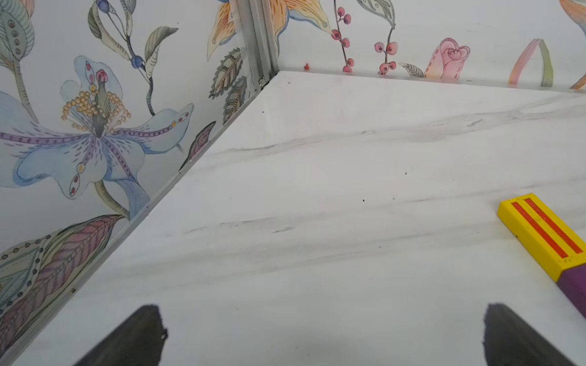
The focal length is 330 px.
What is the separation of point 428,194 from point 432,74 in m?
0.243

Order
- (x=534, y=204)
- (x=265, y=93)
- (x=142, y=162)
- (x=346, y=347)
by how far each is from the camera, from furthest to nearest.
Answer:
(x=265, y=93), (x=142, y=162), (x=534, y=204), (x=346, y=347)

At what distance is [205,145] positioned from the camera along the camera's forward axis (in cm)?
46.2

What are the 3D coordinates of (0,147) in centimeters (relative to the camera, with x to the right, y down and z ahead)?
(-21.2, -2.7, 26.4)

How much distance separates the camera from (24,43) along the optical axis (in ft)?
0.849

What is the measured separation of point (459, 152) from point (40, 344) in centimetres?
34.2

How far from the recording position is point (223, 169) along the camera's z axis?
33.7cm

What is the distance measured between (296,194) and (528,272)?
17.7 cm

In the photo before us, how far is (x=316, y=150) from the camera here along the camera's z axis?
13.27 inches

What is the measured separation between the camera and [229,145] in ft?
1.197

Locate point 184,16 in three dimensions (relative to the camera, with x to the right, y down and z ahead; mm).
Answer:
(-126, -184, 384)

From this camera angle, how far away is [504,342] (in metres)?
0.087

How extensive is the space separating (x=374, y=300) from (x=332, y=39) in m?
0.369

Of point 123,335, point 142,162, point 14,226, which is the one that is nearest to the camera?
point 123,335

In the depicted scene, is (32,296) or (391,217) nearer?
(391,217)

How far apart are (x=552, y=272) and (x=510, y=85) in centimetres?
29.5

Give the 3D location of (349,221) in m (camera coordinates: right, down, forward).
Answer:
(0.046, 0.027, 0.265)

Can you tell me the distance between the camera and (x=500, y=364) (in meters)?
0.089

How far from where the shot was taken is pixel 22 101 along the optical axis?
0.880 feet

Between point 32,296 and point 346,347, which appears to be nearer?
point 346,347

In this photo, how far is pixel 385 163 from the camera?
1.007 feet

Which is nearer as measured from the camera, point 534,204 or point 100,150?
point 534,204
